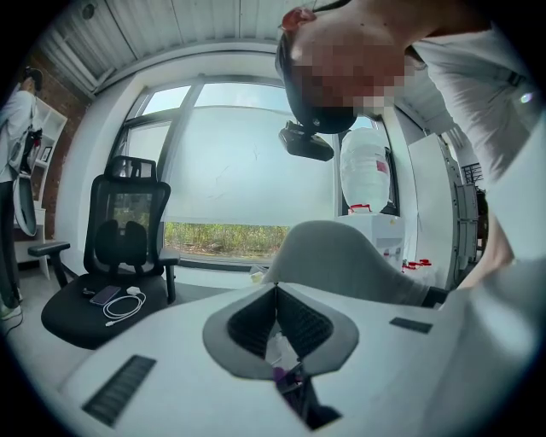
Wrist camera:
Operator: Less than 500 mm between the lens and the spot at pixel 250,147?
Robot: No
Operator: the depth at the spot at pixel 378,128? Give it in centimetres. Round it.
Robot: Around 130 cm
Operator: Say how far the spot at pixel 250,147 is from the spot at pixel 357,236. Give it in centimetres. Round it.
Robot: Around 112 cm
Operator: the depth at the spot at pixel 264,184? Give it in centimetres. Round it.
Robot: Around 108 cm
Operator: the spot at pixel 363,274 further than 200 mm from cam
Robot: Yes
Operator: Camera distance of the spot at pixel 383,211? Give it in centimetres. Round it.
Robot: Around 120 cm
